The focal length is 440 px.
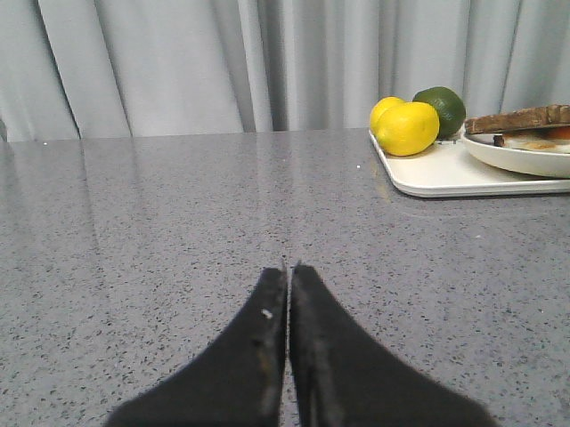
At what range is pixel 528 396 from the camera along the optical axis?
19.5 cm

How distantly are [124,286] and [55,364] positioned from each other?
74 millimetres

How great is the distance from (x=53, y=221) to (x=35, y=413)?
0.839 feet

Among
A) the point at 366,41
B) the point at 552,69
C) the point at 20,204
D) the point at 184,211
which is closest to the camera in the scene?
the point at 184,211

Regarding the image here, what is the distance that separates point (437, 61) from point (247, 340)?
0.668 metres

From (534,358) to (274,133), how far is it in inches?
21.07

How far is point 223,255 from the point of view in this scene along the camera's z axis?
0.335 m

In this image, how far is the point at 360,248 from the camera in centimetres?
33.0

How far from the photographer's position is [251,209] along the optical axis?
1.368ft

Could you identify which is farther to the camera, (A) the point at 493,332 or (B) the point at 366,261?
(B) the point at 366,261

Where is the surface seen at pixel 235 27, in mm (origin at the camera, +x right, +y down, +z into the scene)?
(-78, -260, 683)

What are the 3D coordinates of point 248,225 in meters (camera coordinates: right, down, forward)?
(-0.032, 0.028, 0.383)

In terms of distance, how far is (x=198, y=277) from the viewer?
30.7 cm

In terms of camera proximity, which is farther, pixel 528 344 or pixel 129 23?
pixel 129 23

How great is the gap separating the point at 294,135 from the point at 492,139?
284 mm

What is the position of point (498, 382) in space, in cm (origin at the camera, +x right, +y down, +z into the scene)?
(9.8, 8.8, 20.4)

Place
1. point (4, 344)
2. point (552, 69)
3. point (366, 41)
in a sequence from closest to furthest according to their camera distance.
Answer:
point (4, 344) < point (366, 41) < point (552, 69)

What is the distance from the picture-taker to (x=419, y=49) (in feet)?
2.201

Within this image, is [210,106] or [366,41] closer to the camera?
[366,41]

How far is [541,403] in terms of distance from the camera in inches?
7.52

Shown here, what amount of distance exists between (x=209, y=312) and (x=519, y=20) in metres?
0.629

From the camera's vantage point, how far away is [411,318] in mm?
250

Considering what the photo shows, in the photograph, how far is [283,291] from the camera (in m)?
0.106
